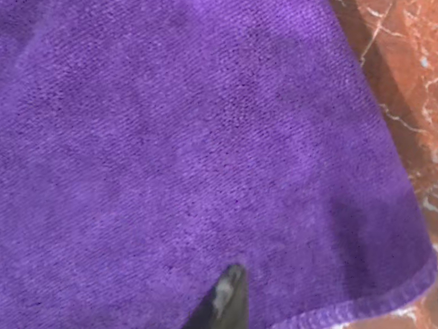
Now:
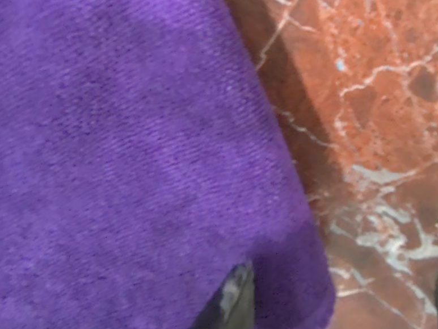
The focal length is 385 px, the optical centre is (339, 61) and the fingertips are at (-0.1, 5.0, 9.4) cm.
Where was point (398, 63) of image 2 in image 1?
out of view
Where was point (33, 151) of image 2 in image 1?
[200, 141]
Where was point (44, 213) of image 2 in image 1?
[203, 194]
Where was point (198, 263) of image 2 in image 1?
[322, 231]
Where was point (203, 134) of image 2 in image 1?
[327, 120]
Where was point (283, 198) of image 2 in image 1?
[391, 168]
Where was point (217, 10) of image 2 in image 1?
[334, 22]
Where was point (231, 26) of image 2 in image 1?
[343, 34]
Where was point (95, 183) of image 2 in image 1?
[239, 169]
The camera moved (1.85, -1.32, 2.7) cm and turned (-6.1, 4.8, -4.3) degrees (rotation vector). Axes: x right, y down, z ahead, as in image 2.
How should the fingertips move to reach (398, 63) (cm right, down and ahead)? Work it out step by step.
In image 1: out of view, so can't triangulate
Estimated depth ≈ 11.1 cm
Right of the camera = (x - centre x) × depth / focal length = (398 - 339) × 11.1 / 385 = 1.7 cm
Down from the camera = (y - centre y) × depth / focal length = (63 - 61) × 11.1 / 385 = 0.1 cm
Offset = (right, down, depth) - fingertips = (1.7, 0.1, 11.1) - (-0.1, 5.0, 9.4) = (1.8, -4.9, 1.7) cm
Between the fingers? no
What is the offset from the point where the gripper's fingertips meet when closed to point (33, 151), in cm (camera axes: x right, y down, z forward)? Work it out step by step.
In image 1: (200, 141)
Lens distortion: small
Corrected for the turn = (200, 141) rotated by (6.1, -4.8, 4.3) degrees = (160, 89)
Shift in x = 160 - 33 = 127 px
Pixels from centre = 160 - 339 = -179 px
Depth = (focal length × move right - pixels from centre × move ahead) / shift = (385 × 1.85 - (-179) × 2.7) / 127 = (712.25 - (-483.3)) / 127 = 1195.55 / 127 = 9.4 cm
Right of the camera = (x - centre x) × depth / focal length = (33 - 339) × 9.4 / 385 = -7.5 cm
Down from the camera = (y - centre y) × depth / focal length = (151 - 61) × 9.4 / 385 = 2.2 cm
Offset = (right, down, depth) - fingertips = (-7.5, 2.2, 9.4) - (-0.1, 5.0, 9.4) = (-7.4, -2.8, 0.0) cm
Between the fingers? no
